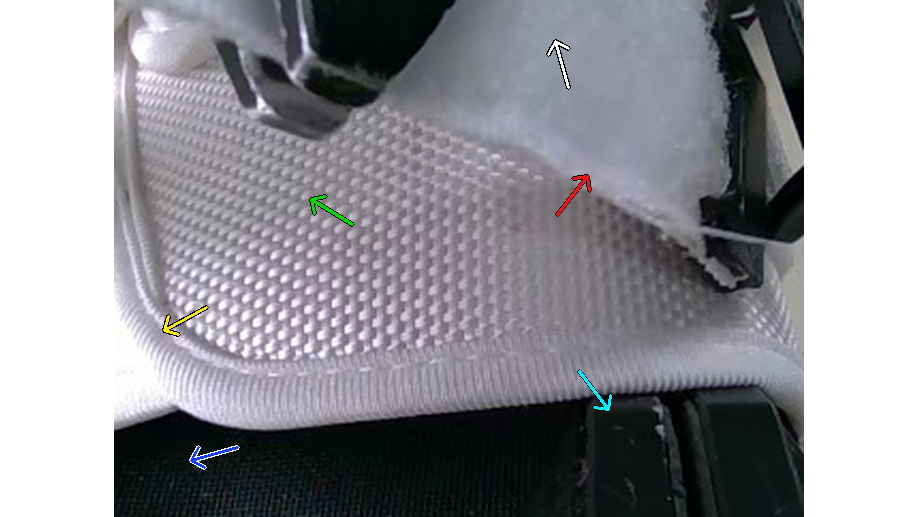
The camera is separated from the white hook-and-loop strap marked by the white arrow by 7.1 cm.
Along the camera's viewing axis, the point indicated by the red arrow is 7.9 cm out.
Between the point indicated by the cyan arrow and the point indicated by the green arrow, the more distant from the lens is the point indicated by the green arrow.
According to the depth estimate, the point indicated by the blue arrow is 11.3 cm from the camera.
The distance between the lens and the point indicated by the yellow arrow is 10.3 cm.
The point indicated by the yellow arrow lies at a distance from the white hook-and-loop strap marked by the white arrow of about 5.9 cm.
